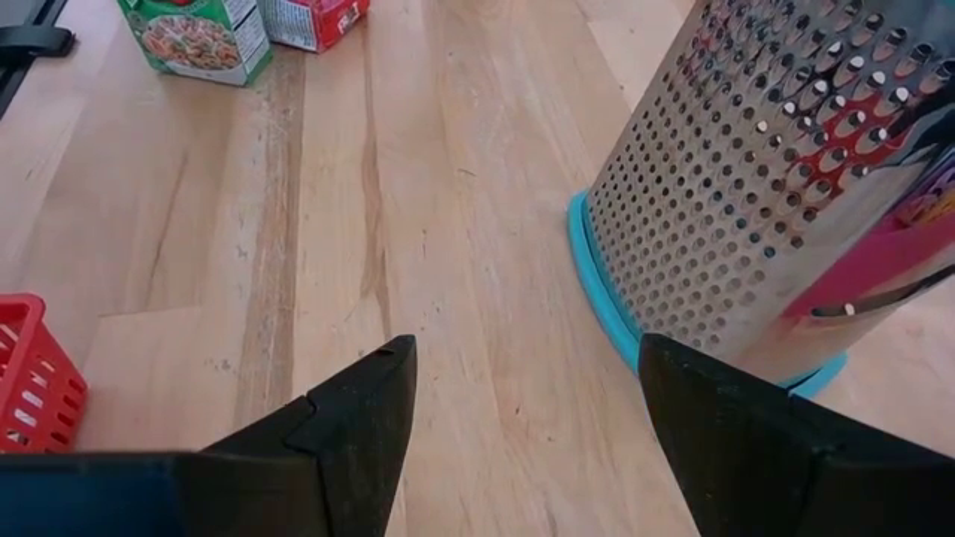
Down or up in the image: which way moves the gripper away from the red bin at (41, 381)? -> up
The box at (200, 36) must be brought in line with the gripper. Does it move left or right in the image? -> right
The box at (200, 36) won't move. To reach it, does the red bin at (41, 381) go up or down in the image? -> up
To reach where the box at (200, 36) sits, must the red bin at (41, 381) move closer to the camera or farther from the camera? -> farther
